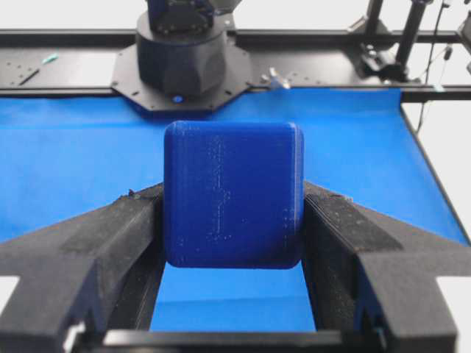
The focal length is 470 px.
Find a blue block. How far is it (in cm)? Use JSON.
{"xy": [232, 174], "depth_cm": 12.8}
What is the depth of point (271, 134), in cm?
12.7
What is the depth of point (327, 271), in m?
0.132
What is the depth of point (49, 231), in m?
0.106
